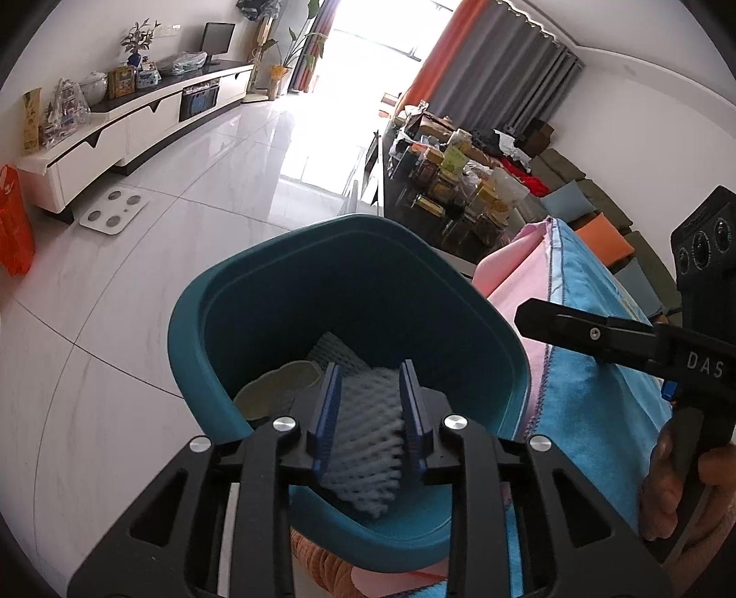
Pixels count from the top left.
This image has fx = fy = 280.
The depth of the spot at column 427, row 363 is 0.25 m.
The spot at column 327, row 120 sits 2.29 m from the camera.
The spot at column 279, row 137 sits 1.71 m from the camera.
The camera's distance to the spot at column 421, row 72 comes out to 2.42 m.
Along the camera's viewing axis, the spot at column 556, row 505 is 0.04 m out.
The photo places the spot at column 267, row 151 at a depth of 1.53 m.
